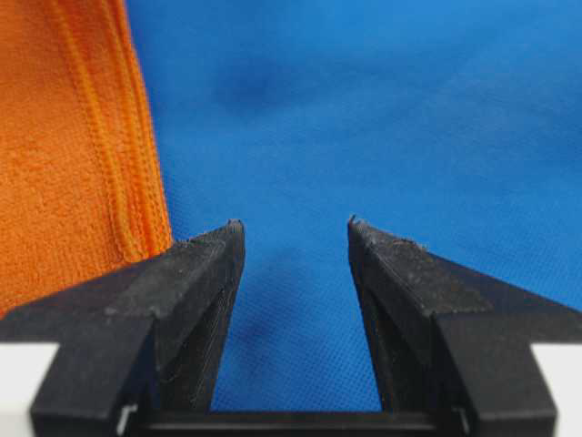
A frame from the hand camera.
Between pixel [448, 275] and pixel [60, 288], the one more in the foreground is pixel [448, 275].
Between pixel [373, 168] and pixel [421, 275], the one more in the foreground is pixel [421, 275].
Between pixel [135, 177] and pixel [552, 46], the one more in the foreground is pixel [135, 177].
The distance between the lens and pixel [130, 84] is 188 mm.
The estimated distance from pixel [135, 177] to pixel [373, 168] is 77 mm.
